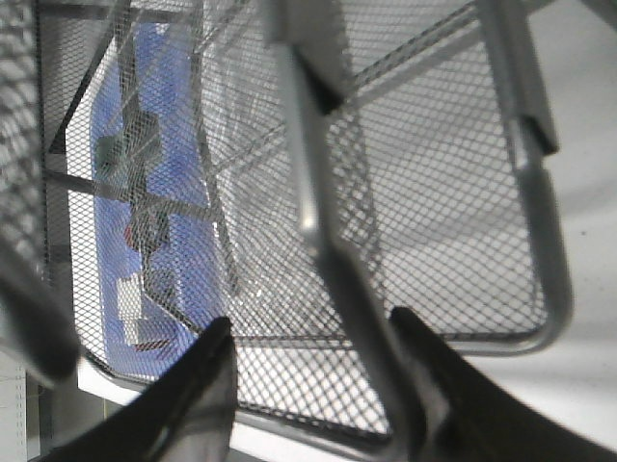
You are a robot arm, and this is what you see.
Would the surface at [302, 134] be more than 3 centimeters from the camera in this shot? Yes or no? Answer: Yes
